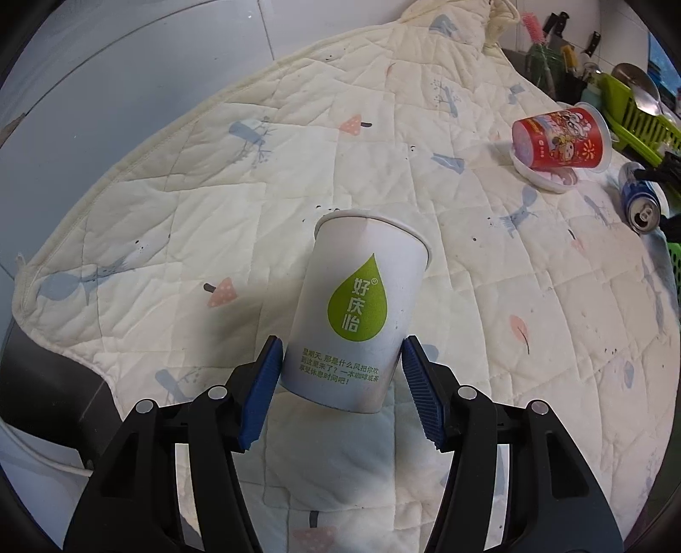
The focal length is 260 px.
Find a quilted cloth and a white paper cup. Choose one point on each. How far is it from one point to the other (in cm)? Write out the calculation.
Quilted cloth: at (542, 296), depth ≈ 15.4 cm
White paper cup: at (367, 266), depth ≈ 10.1 cm
Gap in the image plane ≈ 14.1 cm
Depth gap = 15.4 - 10.1 = 5.3 cm
Straight-line distance = √(gap in the image plane² + depth gap²) = √(14.1² + 5.3²) = 15.1 cm
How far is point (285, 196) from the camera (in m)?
0.214
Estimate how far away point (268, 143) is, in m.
0.205
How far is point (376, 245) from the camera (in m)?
0.102
